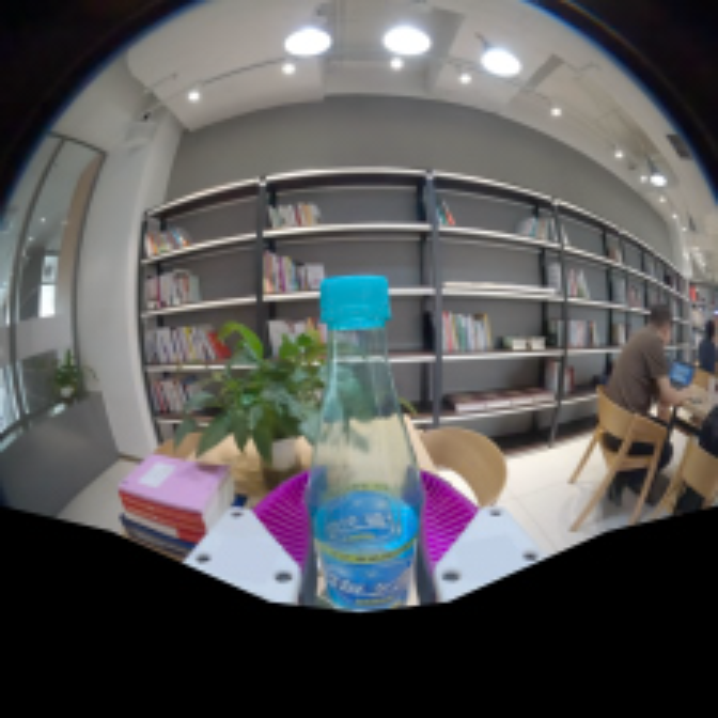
| range to the spot at pixel (219, 312) | 1.9 m |
| viewer distance to the spot at pixel (379, 258) | 1.9 m |
| line length the spot at pixel (485, 222) to the spot at pixel (508, 350) | 1.0 m |
| the spot at pixel (322, 274) camera depth | 1.8 m |
| lens-to-spot at pixel (187, 440) distance | 0.8 m |
